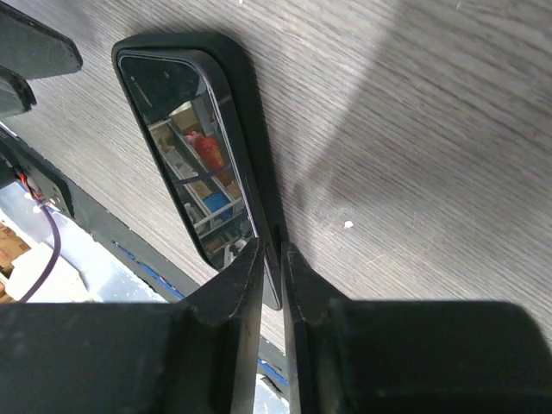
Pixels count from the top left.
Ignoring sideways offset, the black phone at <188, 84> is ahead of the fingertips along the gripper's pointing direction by 3.1 centimetres.
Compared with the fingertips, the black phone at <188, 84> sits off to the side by 3.0 centimetres to the left.
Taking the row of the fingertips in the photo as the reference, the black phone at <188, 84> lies above it.
